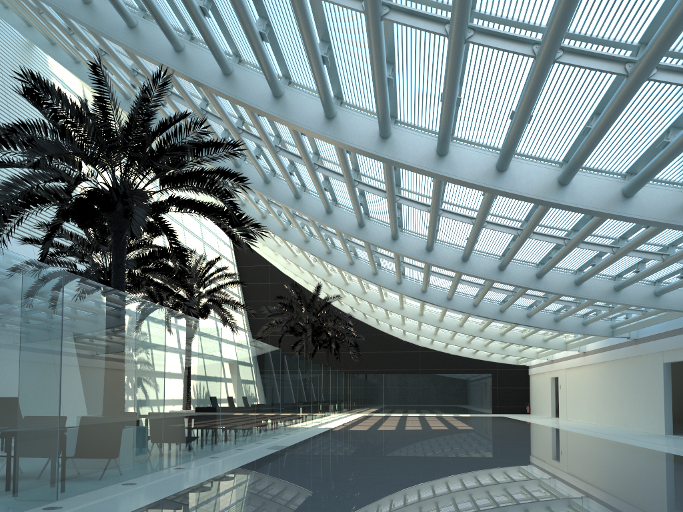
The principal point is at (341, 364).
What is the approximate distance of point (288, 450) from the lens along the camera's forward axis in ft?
43.6

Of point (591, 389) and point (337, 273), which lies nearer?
point (591, 389)

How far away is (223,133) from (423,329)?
67.7ft

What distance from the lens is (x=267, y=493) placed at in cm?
746

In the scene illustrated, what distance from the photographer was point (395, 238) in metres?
15.1

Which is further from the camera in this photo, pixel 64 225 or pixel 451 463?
pixel 64 225

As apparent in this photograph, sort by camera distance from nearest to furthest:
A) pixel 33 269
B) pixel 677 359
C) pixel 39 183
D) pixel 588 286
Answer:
pixel 33 269 < pixel 39 183 < pixel 588 286 < pixel 677 359

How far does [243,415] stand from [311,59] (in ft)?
27.6

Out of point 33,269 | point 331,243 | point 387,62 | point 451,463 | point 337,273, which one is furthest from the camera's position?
point 337,273

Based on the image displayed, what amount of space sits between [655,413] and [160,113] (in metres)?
17.7

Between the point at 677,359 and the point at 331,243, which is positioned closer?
the point at 677,359

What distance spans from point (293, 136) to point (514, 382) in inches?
1224

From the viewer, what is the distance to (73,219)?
10.1m

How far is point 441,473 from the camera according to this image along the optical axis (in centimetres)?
944

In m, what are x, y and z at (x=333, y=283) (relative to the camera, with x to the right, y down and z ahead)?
(-0.40, -3.88, 27.79)

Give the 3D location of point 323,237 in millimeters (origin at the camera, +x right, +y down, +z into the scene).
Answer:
(-619, -4274, 19640)

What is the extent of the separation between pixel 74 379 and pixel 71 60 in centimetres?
1395

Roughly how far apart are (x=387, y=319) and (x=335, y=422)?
8.94m

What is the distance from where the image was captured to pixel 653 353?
18972mm

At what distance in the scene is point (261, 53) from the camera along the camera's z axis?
8.28 m

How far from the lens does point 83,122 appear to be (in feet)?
32.2

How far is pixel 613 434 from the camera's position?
18489 mm

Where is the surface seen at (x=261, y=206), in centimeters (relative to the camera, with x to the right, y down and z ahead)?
(-309, -608, 2238)
